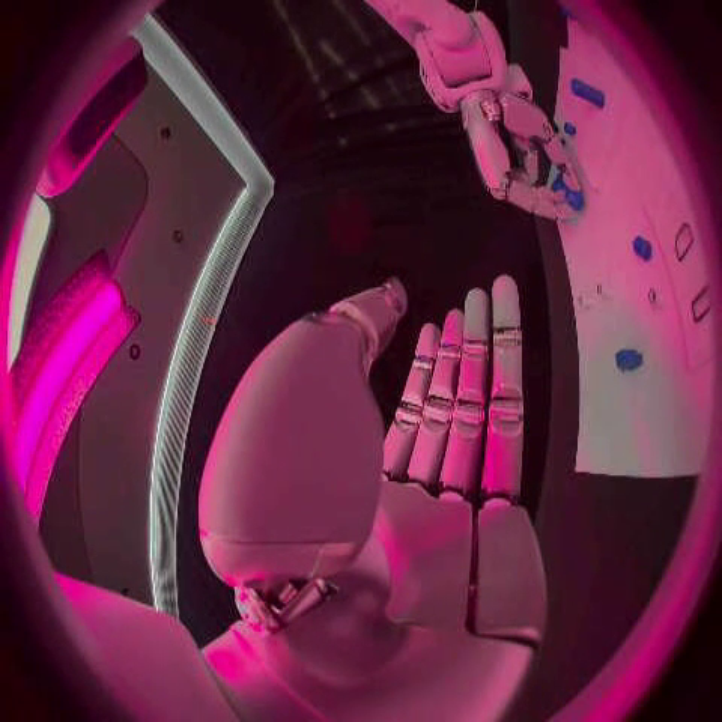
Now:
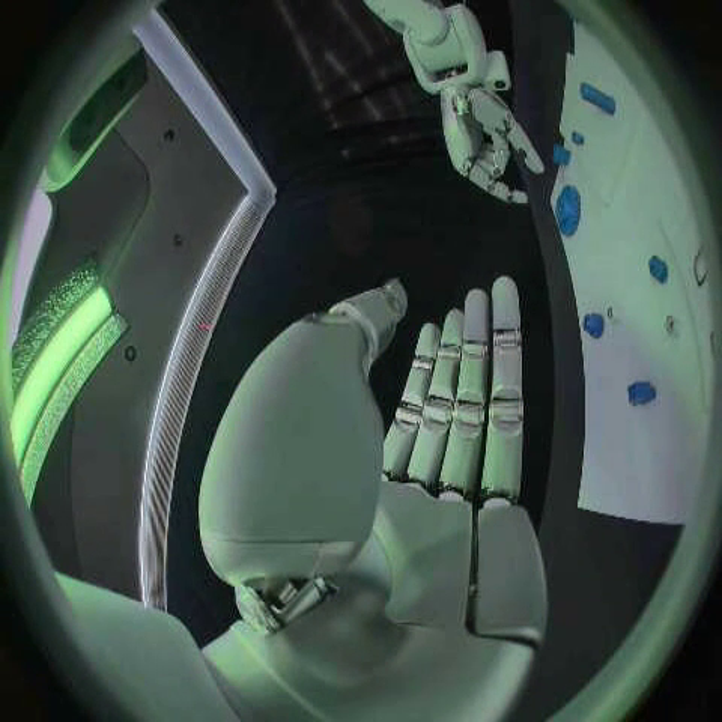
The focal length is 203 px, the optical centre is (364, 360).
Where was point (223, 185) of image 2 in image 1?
[222, 180]
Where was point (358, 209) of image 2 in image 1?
[358, 199]
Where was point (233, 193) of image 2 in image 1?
[232, 187]
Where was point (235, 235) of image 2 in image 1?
[234, 229]
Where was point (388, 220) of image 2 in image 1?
[388, 209]
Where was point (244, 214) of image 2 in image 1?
[243, 207]
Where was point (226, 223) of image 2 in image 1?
[225, 217]
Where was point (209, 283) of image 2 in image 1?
[210, 278]
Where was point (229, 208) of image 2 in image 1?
[228, 202]
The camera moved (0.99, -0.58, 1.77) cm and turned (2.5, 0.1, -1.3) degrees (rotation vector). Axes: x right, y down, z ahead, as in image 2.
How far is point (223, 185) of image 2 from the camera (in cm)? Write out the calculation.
In image 1: (222, 180)
Lens distortion: too large to triangulate
Depth by eye ≈ 100.5 cm
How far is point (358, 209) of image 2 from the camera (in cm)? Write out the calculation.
In image 1: (358, 199)
Lens distortion: too large to triangulate
Depth by eye ≈ 97.1 cm
